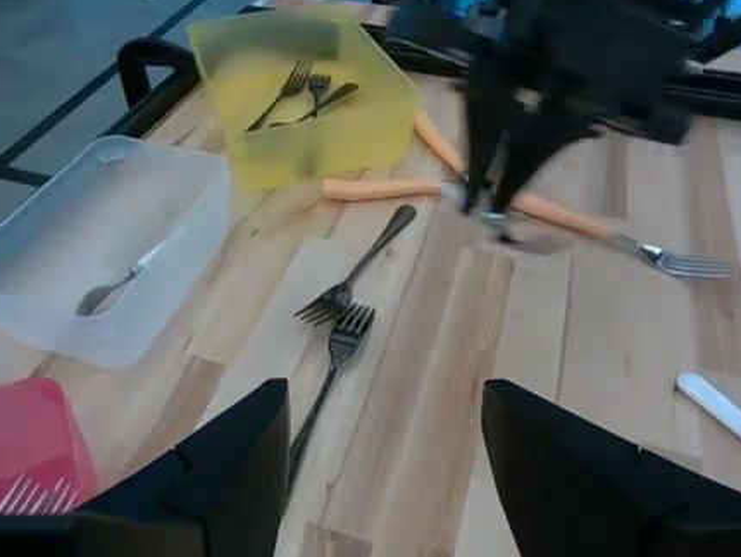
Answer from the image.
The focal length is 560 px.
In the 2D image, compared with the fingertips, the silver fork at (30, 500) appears lower.
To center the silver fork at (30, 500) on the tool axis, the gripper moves 19.2 cm to the left and 16.4 cm down.
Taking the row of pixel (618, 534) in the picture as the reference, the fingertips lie above it.
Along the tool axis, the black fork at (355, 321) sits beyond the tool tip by 29.0 cm.
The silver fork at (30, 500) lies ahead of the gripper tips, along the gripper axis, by 17.1 cm.
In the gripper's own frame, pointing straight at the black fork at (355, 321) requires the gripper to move down.
